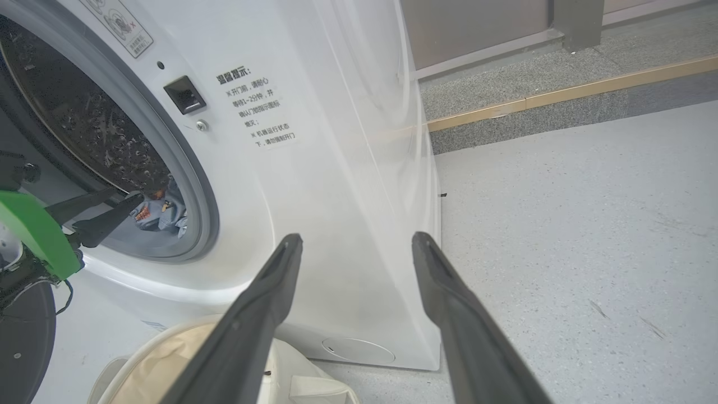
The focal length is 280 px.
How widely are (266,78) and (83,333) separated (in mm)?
1197

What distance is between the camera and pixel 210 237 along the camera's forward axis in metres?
0.307

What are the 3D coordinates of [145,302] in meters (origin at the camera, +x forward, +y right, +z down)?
(0.459, -0.359, 0.173)

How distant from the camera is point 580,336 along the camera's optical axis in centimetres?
39.8

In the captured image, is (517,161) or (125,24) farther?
(517,161)

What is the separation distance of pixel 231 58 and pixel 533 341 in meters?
0.523

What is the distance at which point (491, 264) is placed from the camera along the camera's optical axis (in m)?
0.540

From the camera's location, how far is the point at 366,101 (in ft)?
0.727

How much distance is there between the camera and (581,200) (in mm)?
575

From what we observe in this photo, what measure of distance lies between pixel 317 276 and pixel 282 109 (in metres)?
0.171

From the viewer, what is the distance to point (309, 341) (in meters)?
0.398

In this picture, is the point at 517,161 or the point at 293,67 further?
the point at 517,161

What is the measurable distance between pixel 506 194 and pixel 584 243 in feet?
0.636

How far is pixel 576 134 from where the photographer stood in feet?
2.387

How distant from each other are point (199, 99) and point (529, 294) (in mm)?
548

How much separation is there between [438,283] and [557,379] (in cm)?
45.1

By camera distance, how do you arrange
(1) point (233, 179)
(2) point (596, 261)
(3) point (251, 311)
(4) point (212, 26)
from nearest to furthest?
1. (3) point (251, 311)
2. (4) point (212, 26)
3. (1) point (233, 179)
4. (2) point (596, 261)

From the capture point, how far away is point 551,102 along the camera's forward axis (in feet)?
2.387

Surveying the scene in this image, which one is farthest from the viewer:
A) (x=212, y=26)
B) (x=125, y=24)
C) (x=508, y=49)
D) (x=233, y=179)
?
(x=508, y=49)

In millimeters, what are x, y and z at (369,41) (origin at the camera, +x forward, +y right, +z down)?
(256, 12, -150)

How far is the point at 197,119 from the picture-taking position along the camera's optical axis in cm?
19.9

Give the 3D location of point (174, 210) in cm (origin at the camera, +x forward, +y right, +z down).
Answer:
(39.1, -26.2, 1.4)
